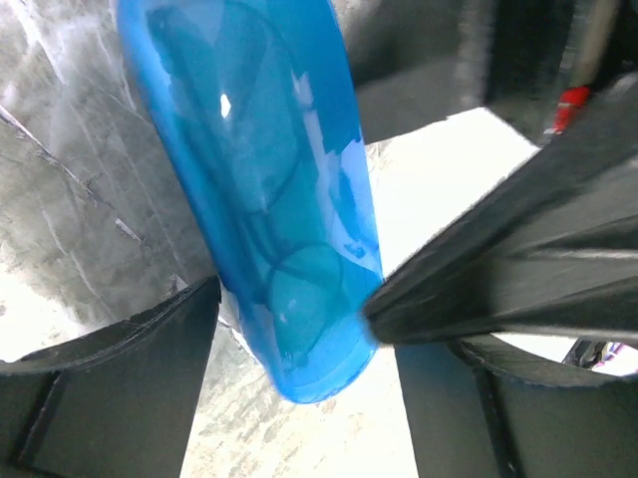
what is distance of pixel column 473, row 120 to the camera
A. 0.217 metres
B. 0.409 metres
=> A. 0.217 metres
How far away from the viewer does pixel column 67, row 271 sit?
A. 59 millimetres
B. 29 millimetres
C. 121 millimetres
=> C. 121 millimetres
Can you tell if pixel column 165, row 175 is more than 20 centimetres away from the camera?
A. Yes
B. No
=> B. No
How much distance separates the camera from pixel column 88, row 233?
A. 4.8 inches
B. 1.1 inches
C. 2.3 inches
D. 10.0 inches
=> A. 4.8 inches
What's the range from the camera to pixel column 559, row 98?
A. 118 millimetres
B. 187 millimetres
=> A. 118 millimetres
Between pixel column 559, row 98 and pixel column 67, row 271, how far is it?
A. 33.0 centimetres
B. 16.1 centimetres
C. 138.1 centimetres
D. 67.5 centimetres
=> B. 16.1 centimetres
